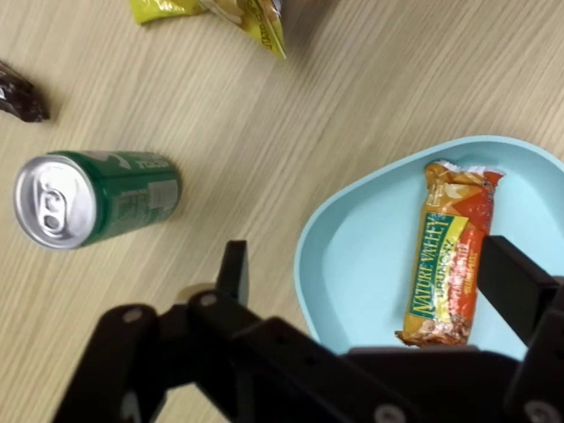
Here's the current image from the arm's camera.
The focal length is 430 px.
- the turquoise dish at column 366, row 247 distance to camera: 0.303 m
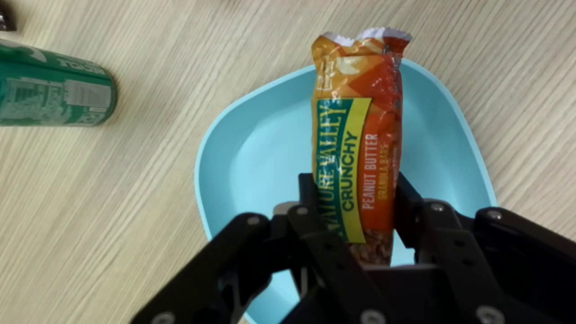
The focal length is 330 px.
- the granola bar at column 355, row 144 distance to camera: 0.138 m
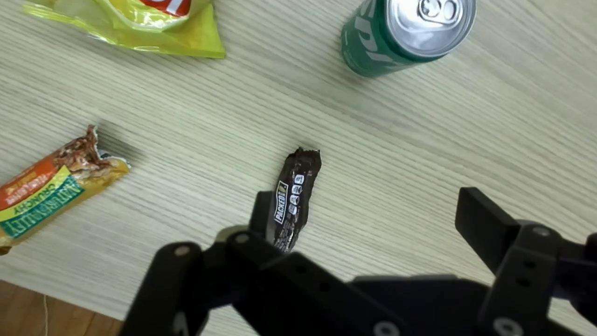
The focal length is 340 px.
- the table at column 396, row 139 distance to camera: 0.304 m
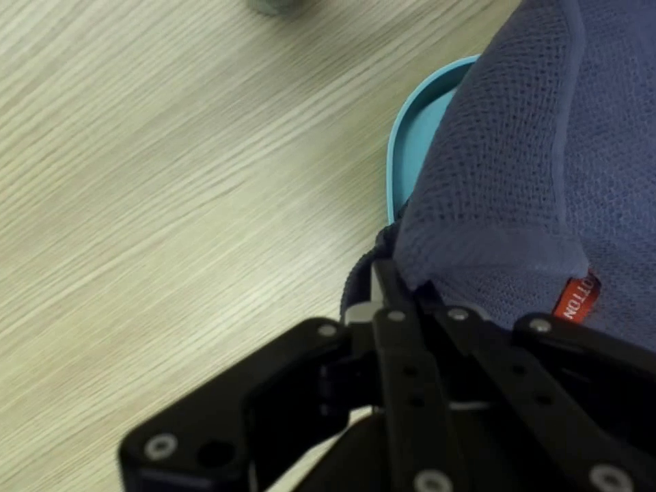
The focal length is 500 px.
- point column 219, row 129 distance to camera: 0.346 m
